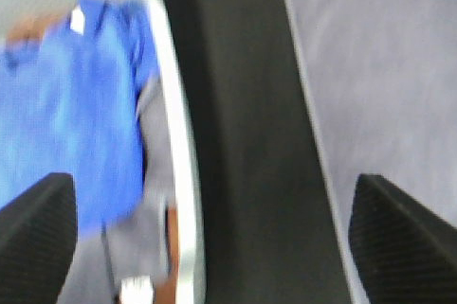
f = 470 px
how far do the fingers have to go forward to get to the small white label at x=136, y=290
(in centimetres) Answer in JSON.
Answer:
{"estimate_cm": 20}
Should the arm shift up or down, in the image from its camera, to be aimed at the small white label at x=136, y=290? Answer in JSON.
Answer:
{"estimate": "down"}
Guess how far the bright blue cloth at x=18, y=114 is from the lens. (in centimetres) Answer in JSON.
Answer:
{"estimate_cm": 41}
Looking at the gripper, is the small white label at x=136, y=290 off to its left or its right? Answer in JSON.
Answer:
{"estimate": "left"}
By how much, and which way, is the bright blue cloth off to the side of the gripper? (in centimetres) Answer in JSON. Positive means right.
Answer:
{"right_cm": -17}
